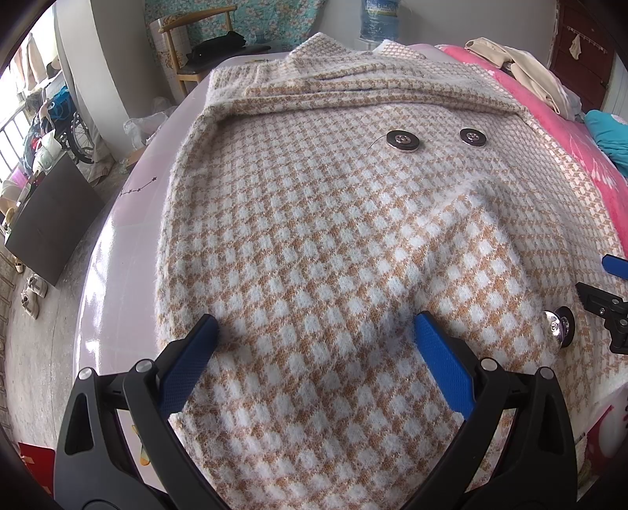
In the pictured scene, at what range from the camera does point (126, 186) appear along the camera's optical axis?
0.187 meters

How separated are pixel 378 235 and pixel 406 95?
0.181 meters

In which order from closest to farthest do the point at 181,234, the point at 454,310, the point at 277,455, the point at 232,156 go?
the point at 277,455, the point at 454,310, the point at 181,234, the point at 232,156

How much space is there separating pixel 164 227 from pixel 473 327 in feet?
0.597

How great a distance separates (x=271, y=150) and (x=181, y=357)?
0.520 ft

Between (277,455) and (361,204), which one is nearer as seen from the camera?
(277,455)

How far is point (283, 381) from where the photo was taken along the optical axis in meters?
0.090

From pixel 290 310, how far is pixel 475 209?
11.1 cm

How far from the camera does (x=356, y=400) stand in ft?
0.279

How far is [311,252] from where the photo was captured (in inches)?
4.85

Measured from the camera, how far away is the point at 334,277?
115 mm

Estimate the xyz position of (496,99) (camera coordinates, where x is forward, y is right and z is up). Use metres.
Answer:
(0.197, 0.232, 0.193)

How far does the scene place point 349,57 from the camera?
0.264 metres

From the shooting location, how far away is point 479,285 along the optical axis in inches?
3.72

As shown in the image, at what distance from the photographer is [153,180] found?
0.593ft

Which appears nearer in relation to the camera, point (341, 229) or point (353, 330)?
point (353, 330)

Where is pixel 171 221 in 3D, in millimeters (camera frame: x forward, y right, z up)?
(133, -92, 19)

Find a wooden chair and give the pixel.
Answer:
(172, 53)

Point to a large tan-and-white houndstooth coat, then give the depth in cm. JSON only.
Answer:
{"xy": [314, 219], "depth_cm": 13.5}
